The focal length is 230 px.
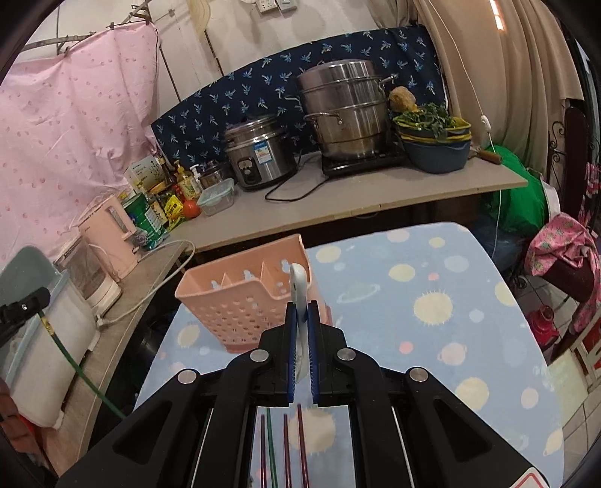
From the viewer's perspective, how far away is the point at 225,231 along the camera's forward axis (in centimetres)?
65.8

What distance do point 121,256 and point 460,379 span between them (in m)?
0.880

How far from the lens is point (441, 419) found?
4.4 cm

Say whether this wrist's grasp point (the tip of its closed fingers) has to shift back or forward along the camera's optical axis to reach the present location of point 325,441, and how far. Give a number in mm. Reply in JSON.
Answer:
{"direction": "forward", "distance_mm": 75}

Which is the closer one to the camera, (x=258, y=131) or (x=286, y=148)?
(x=258, y=131)

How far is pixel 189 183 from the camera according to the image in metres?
0.943

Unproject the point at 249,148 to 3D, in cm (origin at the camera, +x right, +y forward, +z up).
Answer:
(-18.5, 74.3, 36.2)

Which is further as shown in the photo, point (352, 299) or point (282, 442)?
point (352, 299)

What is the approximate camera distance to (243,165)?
780 mm

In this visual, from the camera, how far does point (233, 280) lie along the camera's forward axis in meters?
0.335

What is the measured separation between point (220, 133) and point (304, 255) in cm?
99.3

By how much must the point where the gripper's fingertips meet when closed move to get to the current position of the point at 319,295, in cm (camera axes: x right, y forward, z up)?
(2.2, 18.6, -2.2)

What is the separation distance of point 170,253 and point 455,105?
1201 mm

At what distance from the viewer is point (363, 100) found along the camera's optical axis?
0.550 metres

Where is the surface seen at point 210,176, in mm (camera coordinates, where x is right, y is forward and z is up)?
(-411, 954, 342)

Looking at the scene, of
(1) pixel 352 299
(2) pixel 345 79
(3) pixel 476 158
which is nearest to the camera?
(1) pixel 352 299

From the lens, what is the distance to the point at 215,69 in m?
0.842

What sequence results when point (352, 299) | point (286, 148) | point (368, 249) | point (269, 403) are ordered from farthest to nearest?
point (286, 148) → point (368, 249) → point (352, 299) → point (269, 403)

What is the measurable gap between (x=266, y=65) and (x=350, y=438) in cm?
117.9

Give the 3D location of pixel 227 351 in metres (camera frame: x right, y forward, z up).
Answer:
(-0.128, 0.360, -0.171)

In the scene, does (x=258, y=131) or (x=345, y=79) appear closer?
(x=345, y=79)

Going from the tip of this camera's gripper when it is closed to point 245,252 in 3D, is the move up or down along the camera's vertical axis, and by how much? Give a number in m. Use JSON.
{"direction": "up", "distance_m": 0.036}

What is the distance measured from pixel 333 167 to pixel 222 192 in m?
0.392

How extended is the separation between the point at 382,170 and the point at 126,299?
0.841 meters

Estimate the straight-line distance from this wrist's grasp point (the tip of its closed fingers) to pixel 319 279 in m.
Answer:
0.305

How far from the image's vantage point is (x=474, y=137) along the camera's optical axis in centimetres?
69.9

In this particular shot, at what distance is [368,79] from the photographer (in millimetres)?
515
